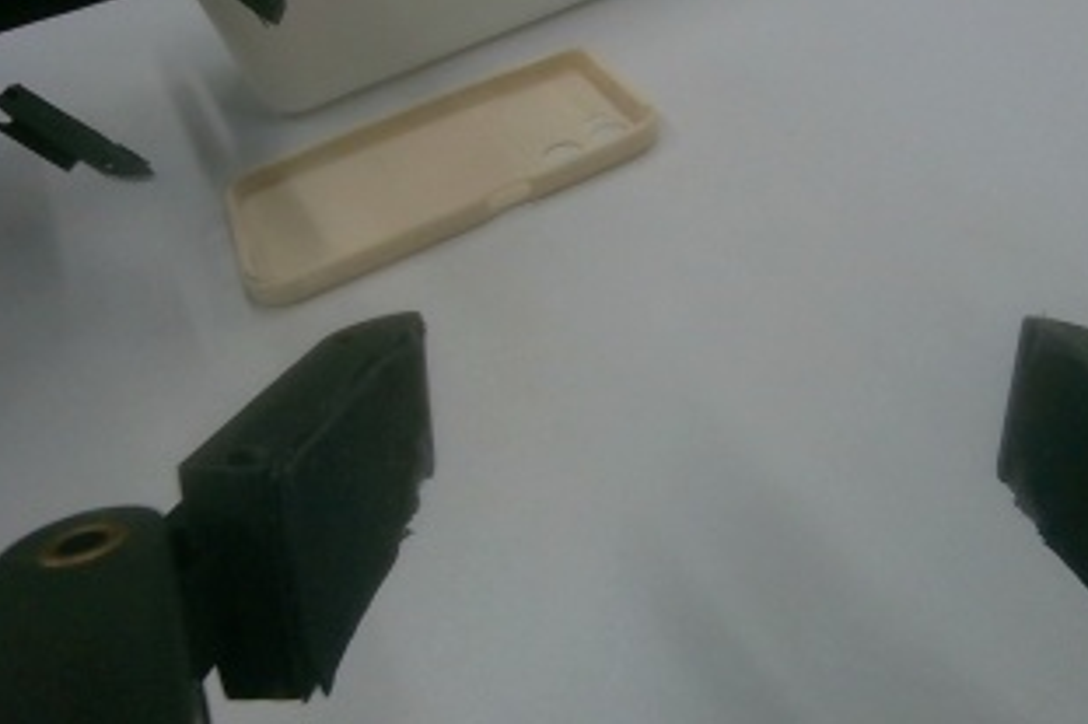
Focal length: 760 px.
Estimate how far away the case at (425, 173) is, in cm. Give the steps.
Actual size ≈ 16.5 cm
Edge pixels: (240, 252), (627, 88)
Size in pixels = √((627 - 240)² + (252 - 88)²) = 420 px
Distance = focal length · actual size / size in pixels = 760 · 16.5 / 420 = 29.9 cm
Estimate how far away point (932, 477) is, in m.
0.197
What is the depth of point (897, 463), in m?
0.201
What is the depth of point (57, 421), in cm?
24.3
